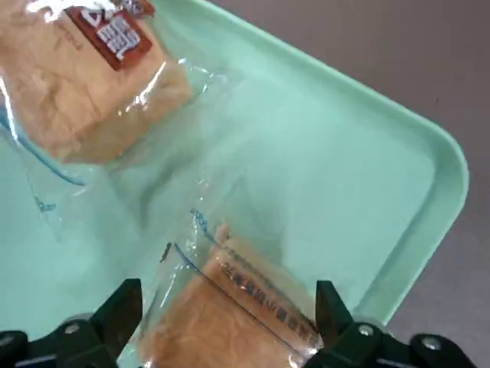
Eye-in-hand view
How should I move — left/right, up/down — so the gripper aims at the green tray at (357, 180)?
A: right 6.9 cm, then up 5.4 cm
B: left 6.9 cm, then up 5.4 cm
C: right 6.9 cm, then down 5.4 cm
D: left 6.9 cm, then down 5.4 cm
Answer: A
Advance the TCP 3 cm along its approach direction: would it remain short of the green tray?
A: Yes
B: No
Answer: B
